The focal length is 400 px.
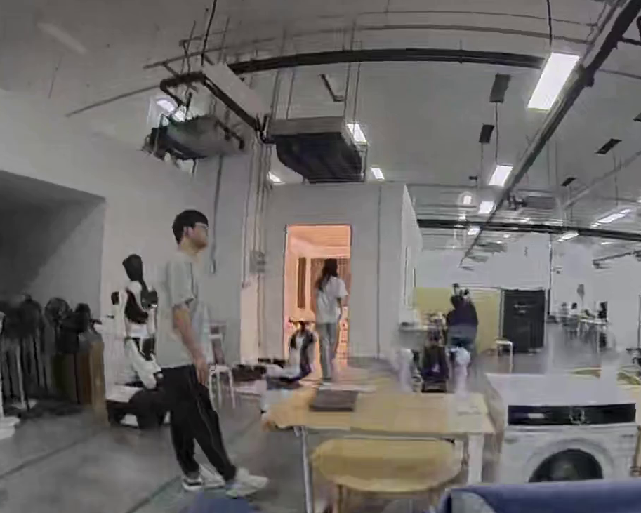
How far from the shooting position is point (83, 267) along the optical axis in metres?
4.54

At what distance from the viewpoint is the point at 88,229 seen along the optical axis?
4.57 metres

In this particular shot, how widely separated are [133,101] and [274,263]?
3501 mm

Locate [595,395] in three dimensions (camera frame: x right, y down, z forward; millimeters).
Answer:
(1104, 554, 1285)

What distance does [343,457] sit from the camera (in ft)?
6.01

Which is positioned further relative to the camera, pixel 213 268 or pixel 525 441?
pixel 213 268

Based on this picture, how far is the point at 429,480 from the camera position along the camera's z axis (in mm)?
1510

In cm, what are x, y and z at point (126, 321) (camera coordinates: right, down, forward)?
(-181.6, 51.8, 347.5)

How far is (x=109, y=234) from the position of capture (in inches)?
181.48

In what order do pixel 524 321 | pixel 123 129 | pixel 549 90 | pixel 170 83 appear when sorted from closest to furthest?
1. pixel 549 90
2. pixel 170 83
3. pixel 123 129
4. pixel 524 321

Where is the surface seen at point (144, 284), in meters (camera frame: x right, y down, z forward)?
(-1.666, 0.207, 3.601)

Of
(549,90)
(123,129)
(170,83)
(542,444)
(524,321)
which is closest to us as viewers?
(542,444)

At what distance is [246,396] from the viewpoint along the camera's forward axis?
180.59 inches

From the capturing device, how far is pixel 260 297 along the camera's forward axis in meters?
6.68

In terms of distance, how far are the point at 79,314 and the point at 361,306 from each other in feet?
13.53

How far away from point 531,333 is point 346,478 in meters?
6.70

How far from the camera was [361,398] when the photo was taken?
6.097 ft

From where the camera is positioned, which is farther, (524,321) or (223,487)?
(524,321)

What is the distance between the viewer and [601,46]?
2.76m

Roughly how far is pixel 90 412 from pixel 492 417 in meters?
3.97

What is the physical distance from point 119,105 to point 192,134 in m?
1.61

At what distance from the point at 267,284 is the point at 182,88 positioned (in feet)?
11.02

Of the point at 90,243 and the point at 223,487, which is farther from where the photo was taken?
the point at 90,243
